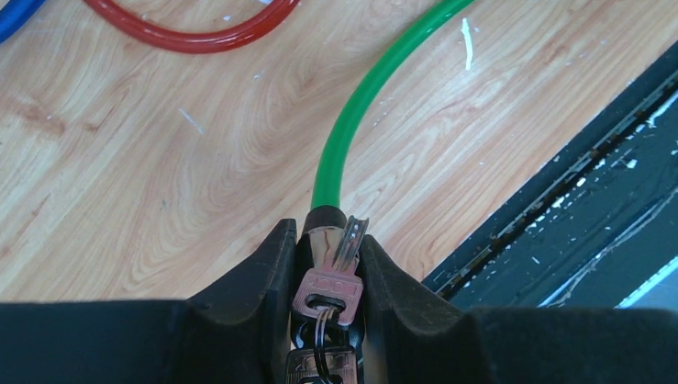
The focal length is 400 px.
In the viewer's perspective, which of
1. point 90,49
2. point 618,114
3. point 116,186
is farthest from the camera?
point 618,114

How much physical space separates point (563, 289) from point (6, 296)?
0.440 metres

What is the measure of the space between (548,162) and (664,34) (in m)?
0.118

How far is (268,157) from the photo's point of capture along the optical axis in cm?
28.0

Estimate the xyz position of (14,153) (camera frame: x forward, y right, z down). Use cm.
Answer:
(26.1, -21.9, -2.6)

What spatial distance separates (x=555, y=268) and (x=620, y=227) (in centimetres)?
6.2

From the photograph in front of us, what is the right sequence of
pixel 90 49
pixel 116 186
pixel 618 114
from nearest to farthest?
1. pixel 90 49
2. pixel 116 186
3. pixel 618 114

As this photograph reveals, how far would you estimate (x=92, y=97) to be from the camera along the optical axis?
0.838 ft

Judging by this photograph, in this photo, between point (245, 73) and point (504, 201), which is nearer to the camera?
point (245, 73)

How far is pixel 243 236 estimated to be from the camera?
295mm

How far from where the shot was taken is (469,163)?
29.7cm

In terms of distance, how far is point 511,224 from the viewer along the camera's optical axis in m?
0.320

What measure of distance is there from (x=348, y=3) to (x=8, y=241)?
290 millimetres

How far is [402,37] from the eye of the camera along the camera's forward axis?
254 mm

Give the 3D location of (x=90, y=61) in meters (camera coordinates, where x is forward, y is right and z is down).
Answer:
(0.249, -0.160, -0.084)

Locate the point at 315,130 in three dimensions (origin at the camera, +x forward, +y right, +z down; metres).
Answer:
(0.277, -0.017, -0.043)

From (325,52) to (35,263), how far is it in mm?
258

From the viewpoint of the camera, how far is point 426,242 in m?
0.312

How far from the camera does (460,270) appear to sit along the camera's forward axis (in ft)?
1.074

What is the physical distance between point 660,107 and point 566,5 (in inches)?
4.45

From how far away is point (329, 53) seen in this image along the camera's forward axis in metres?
0.263

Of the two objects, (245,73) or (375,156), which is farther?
(375,156)
